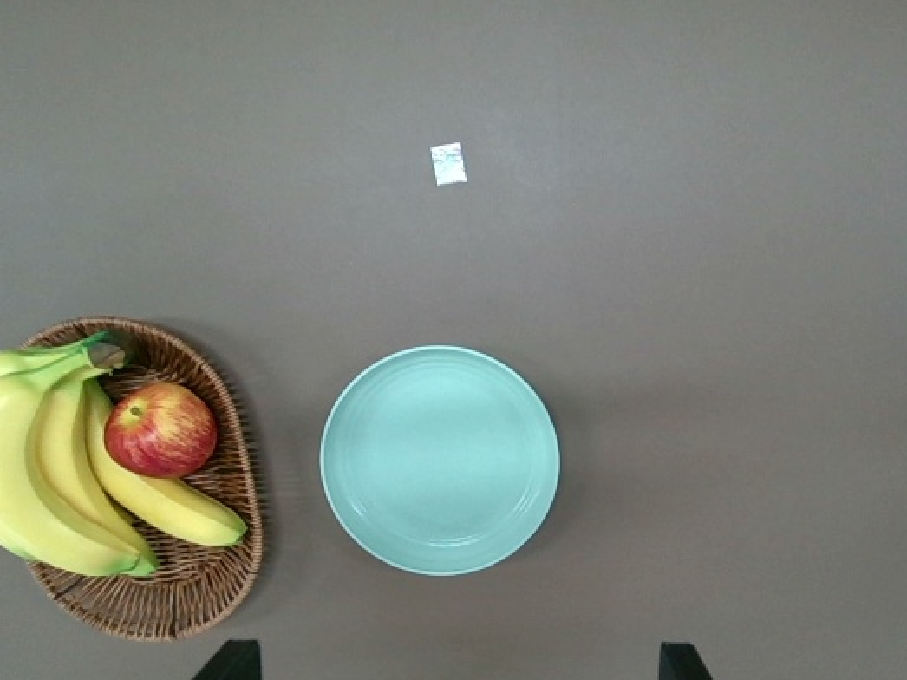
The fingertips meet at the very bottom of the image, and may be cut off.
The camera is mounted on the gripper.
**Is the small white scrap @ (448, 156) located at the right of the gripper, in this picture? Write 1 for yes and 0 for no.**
0

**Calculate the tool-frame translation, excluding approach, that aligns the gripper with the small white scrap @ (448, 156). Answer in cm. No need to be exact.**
It's 4 centimeters left and 22 centimeters up in the gripper's frame.

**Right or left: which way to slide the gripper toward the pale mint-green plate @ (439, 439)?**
My answer: left.

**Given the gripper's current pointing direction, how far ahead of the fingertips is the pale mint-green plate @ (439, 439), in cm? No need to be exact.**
41 centimeters ahead.

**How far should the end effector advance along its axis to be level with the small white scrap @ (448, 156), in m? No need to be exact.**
Around 0.39 meters to go.

